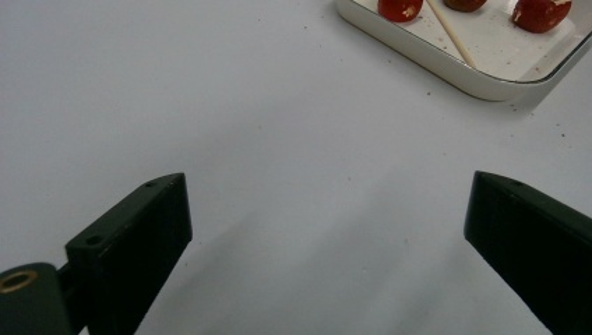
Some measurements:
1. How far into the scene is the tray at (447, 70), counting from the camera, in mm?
169
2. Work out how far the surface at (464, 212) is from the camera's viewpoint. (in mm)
131
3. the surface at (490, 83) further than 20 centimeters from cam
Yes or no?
No.
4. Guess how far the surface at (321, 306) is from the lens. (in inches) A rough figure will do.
4
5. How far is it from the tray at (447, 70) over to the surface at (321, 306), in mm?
142
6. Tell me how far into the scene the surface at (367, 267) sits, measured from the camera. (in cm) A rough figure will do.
12
